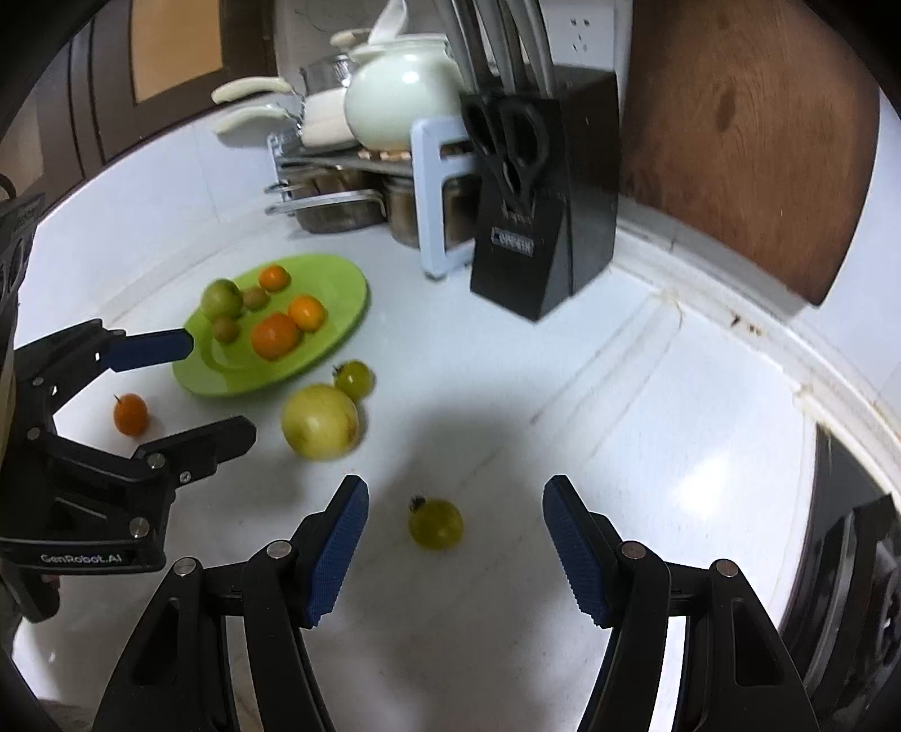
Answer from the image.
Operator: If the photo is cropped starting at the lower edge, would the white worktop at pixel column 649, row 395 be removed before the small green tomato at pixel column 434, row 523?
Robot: No
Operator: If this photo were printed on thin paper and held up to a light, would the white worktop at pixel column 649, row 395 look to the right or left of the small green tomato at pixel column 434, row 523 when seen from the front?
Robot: Right
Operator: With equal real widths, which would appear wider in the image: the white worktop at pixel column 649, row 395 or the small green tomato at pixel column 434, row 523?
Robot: The small green tomato
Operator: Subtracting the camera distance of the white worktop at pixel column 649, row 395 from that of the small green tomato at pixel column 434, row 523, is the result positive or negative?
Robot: Negative
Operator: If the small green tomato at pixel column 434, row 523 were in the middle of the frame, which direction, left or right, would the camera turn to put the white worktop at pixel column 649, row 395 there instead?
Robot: Right
